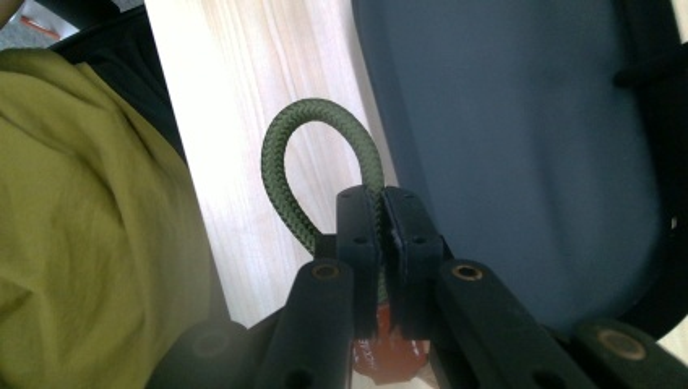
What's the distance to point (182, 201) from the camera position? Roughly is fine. Roughly 31cm.
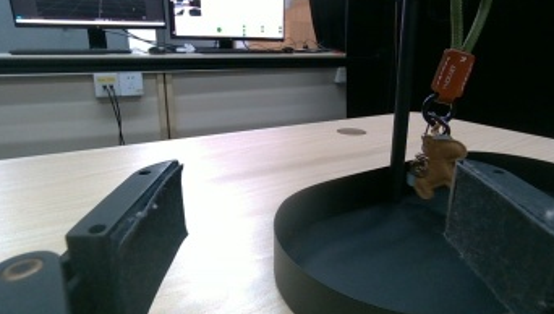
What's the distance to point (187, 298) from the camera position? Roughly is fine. Roughly 20cm.
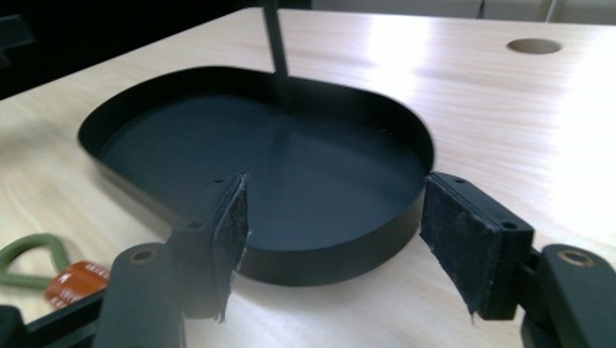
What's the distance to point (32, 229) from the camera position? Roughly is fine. Roughly 21cm.
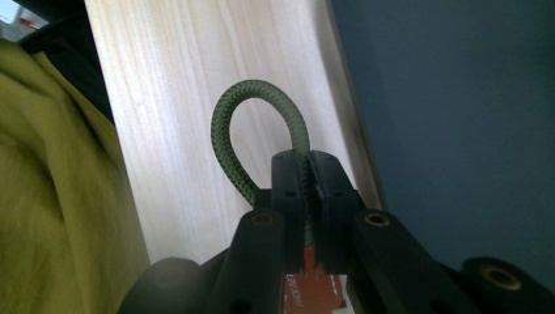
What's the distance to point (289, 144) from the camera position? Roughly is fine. Roughly 15cm.
